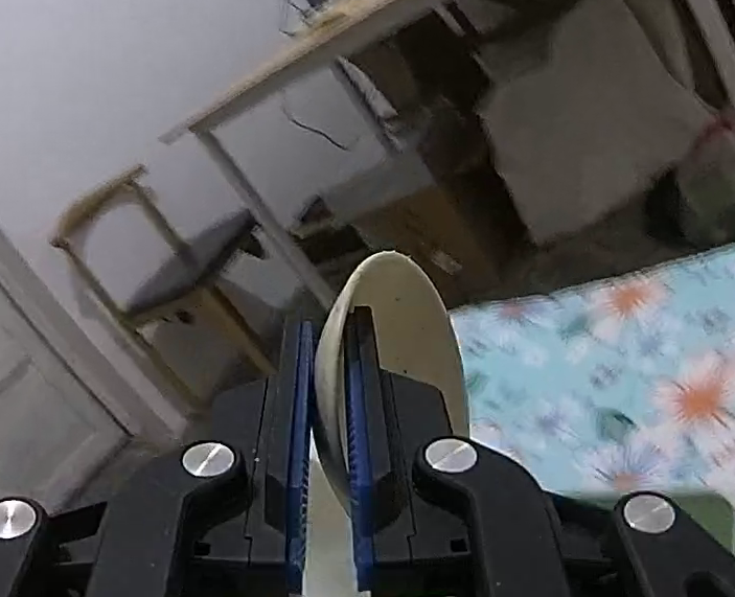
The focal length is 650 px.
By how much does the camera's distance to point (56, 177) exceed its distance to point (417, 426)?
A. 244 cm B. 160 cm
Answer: B. 160 cm
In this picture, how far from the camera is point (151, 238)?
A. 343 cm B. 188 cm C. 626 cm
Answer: B. 188 cm
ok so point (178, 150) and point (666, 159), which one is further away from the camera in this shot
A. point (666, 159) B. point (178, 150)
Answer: B. point (178, 150)
